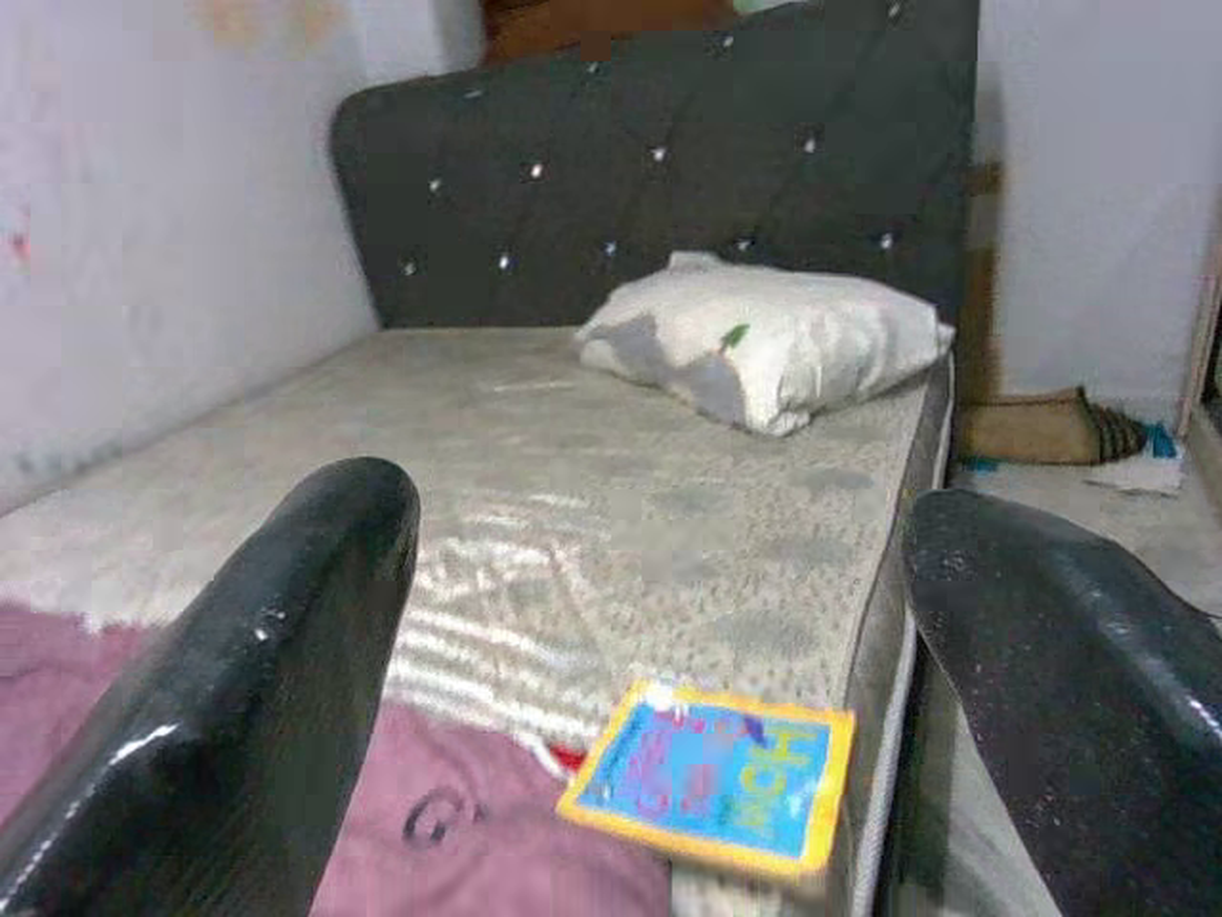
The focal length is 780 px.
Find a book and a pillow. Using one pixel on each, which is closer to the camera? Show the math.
Book: at (732, 772), depth ≈ 55.6 cm
Pillow: at (772, 344), depth ≈ 110.3 cm
Compare the depths: 55.6 < 110.3
Closer to the camera: book
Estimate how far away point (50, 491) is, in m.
1.274
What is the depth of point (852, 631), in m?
0.700
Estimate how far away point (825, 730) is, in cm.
58.6
